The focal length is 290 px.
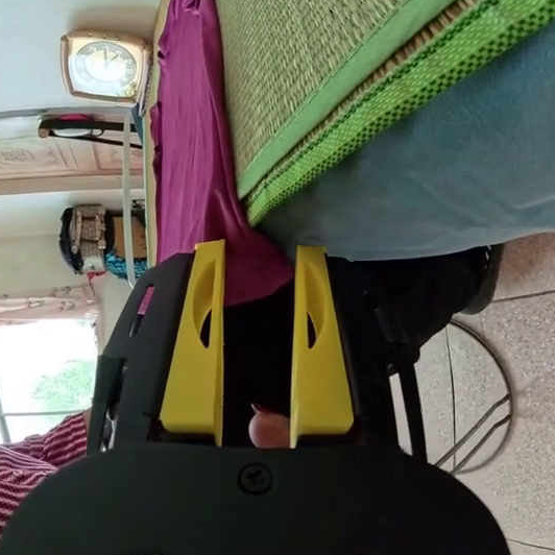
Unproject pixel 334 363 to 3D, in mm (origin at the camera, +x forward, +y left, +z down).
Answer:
(75, -15, 23)

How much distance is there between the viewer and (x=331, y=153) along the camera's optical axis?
0.106 meters

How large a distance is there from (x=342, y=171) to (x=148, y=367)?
109mm

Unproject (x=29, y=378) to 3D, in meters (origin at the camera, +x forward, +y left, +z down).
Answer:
(2.510, 2.835, 1.242)

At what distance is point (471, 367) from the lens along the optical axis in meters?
0.574

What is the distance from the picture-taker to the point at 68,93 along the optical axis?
907 millimetres

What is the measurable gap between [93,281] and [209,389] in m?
3.301

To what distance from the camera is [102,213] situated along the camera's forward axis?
218.4 centimetres

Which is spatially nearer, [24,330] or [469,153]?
[469,153]

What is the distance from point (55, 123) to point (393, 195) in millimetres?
1702

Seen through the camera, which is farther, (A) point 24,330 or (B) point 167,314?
(A) point 24,330

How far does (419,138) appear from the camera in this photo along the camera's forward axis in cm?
9.2

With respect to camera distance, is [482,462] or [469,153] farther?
[482,462]

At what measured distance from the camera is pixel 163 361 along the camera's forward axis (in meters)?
0.071

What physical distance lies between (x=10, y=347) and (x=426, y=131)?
13.053 ft

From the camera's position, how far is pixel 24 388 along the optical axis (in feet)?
8.094

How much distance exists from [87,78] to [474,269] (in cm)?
147.3

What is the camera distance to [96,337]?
9.012 ft

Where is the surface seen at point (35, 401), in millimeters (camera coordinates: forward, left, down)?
(2522, 2792, 1529)

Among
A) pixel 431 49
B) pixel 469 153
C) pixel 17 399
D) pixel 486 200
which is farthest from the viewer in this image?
pixel 17 399

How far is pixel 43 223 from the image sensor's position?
90.72 inches

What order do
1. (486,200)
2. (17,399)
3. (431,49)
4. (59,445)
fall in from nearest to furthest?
(431,49) → (486,200) → (59,445) → (17,399)

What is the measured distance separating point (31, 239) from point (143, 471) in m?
3.596
